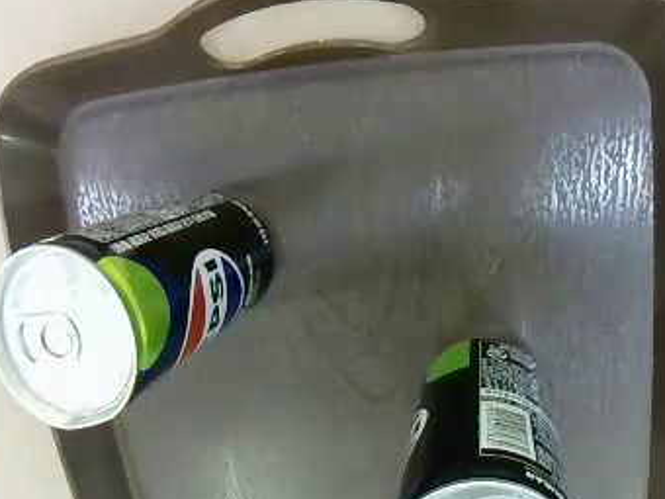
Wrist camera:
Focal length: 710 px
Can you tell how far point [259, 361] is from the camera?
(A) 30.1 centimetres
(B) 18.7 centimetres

(A) 30.1 centimetres

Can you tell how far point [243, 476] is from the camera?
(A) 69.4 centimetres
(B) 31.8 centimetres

(B) 31.8 centimetres

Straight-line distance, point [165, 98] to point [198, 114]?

1.6 centimetres

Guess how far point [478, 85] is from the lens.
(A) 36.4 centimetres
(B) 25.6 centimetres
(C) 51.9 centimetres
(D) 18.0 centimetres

(B) 25.6 centimetres

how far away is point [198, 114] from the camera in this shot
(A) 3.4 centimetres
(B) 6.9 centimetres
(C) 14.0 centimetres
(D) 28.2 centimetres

(D) 28.2 centimetres

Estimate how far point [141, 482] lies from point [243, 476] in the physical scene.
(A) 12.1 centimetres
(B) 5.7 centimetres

(B) 5.7 centimetres

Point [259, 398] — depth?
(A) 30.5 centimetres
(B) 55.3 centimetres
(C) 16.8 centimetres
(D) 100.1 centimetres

(A) 30.5 centimetres

